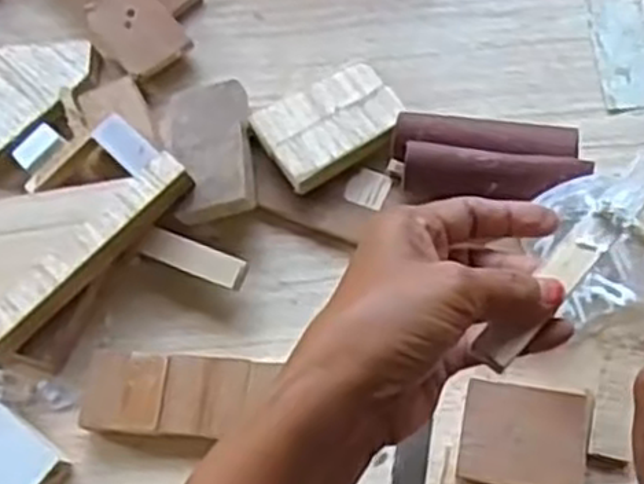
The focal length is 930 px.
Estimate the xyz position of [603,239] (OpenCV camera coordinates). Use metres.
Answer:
(0.114, -0.001, 0.368)

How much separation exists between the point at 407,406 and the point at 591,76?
0.960 ft

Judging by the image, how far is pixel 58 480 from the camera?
1.676 ft

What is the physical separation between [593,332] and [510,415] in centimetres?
6.7

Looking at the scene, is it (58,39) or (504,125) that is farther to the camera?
(58,39)

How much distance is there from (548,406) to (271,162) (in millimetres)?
206

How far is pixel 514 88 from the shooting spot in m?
0.55

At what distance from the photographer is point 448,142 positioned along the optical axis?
0.50m

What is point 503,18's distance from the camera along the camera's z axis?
0.56m

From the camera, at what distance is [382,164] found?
528mm

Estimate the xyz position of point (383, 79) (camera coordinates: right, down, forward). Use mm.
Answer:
(37, -98, 557)

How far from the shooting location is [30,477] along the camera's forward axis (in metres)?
0.49

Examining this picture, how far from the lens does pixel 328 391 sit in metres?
0.31

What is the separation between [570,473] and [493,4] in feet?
0.94

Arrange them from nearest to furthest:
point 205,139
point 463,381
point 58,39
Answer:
point 463,381 < point 205,139 < point 58,39

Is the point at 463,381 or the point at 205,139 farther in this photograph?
the point at 205,139

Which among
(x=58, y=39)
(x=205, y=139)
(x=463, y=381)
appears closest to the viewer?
(x=463, y=381)

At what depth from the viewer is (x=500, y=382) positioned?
483mm

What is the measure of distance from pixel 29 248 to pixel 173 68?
13.8 centimetres

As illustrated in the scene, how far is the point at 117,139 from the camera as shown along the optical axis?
529mm

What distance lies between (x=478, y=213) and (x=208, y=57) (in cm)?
26.2

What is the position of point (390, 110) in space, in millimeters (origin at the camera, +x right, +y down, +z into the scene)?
(40, -76, 534)

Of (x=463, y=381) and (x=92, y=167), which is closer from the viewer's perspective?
(x=463, y=381)
